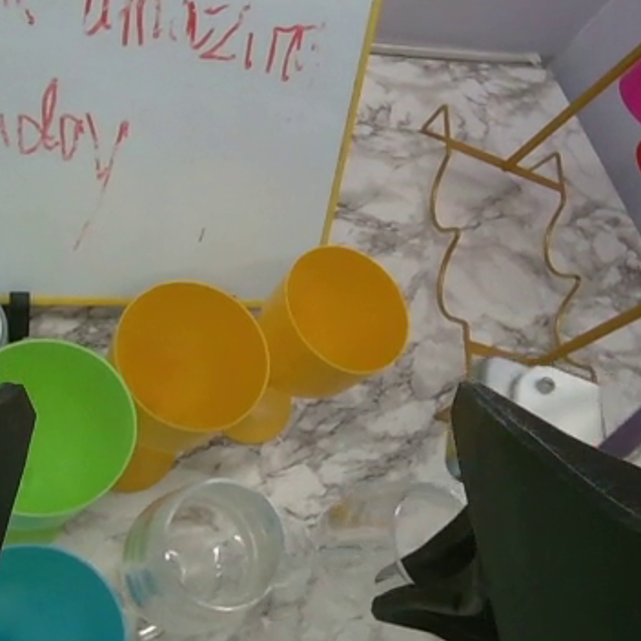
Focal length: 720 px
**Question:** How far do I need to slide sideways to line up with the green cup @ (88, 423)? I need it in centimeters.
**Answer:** left by 9.2 centimeters

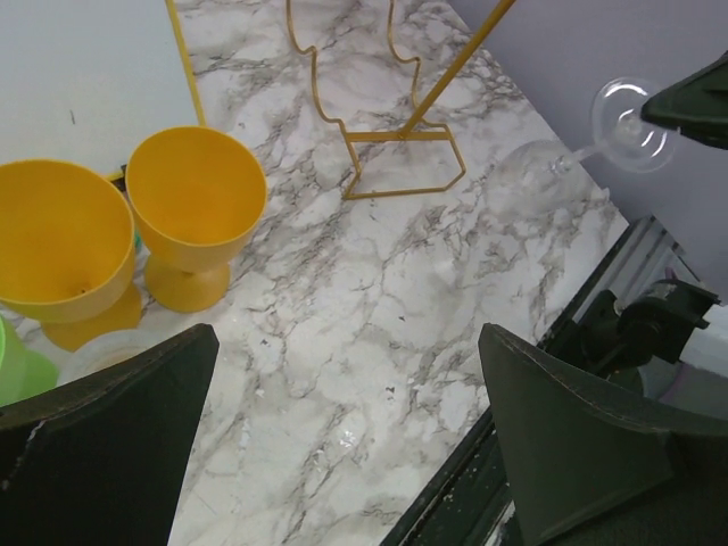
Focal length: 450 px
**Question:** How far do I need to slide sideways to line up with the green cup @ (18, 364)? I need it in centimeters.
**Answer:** left by 17.0 centimeters

